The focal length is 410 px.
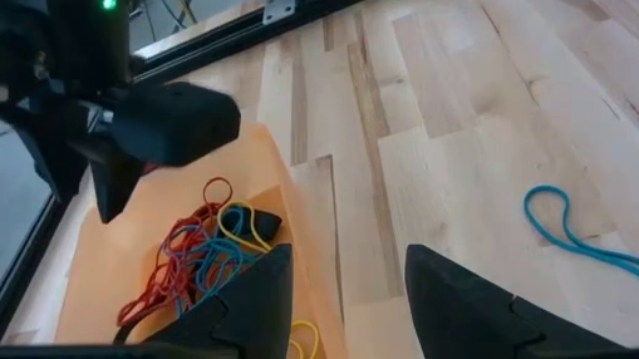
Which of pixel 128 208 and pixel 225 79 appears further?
pixel 225 79

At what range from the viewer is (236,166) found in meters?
0.38

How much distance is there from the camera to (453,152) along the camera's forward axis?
33.0 cm

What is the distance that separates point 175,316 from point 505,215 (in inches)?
10.36

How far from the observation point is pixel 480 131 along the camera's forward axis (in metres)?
0.33

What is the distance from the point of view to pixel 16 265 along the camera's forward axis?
0.44 meters

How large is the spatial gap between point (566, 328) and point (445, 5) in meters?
0.48

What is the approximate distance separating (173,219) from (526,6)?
0.41 m

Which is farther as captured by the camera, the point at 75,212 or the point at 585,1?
the point at 75,212

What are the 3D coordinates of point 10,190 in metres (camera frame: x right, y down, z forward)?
(-1.997, 0.069, 2.573)

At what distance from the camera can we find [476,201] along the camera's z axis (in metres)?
0.29

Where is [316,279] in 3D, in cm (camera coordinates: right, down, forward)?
(-0.2, 7.4, 30.1)

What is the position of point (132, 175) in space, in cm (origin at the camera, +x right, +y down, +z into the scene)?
(-11.5, -0.3, 24.8)

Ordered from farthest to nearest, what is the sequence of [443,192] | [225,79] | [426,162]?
[225,79], [426,162], [443,192]

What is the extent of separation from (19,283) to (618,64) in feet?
1.99

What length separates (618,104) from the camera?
0.982 ft

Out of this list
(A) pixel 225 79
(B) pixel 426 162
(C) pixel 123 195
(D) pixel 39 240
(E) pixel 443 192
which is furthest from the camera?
(A) pixel 225 79

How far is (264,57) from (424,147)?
305 millimetres

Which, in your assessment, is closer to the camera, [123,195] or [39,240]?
[123,195]

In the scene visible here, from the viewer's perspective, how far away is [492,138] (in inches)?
12.73

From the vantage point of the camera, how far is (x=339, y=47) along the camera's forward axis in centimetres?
50.3

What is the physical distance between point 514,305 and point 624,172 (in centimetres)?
25.5

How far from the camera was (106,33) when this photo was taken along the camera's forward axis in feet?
0.67
